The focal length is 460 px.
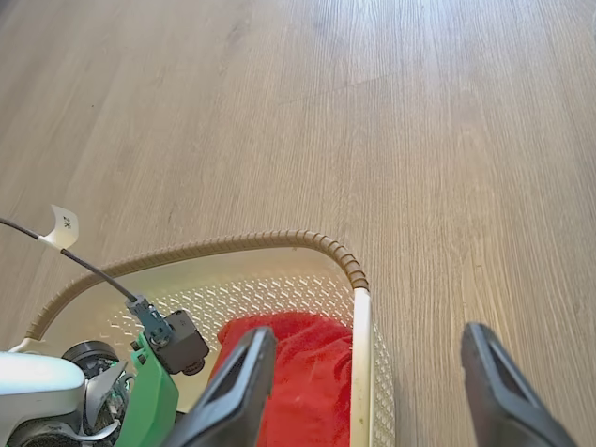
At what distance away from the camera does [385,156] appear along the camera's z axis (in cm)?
55.4

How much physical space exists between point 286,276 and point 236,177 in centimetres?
31.6

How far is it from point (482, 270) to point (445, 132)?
7.41 inches

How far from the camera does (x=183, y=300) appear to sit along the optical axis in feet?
1.28

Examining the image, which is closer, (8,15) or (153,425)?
(153,425)

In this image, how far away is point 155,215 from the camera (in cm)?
67.4

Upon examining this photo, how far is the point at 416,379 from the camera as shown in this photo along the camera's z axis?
1.291ft

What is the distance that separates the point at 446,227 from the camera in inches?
18.31

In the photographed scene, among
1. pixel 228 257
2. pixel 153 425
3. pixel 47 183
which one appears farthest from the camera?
pixel 47 183

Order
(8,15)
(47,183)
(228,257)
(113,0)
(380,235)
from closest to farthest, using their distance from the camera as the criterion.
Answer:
(228,257)
(380,235)
(47,183)
(113,0)
(8,15)

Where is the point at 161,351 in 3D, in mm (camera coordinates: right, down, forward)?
(-83, 79, 294)

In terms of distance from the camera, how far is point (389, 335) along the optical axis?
428 millimetres

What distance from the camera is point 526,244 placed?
41.8 centimetres

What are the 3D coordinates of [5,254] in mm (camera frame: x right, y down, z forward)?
(-456, 52, 786)

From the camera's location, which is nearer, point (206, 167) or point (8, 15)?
point (206, 167)

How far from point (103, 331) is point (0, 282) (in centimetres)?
44.7

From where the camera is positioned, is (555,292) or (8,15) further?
(8,15)

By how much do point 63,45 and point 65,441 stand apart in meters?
1.10

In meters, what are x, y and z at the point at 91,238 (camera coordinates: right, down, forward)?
(-0.293, 0.023, 0.710)

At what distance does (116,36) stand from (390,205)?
805 mm

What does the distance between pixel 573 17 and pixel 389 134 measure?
272 mm

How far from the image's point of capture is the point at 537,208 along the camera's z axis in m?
0.43

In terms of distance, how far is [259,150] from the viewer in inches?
25.79
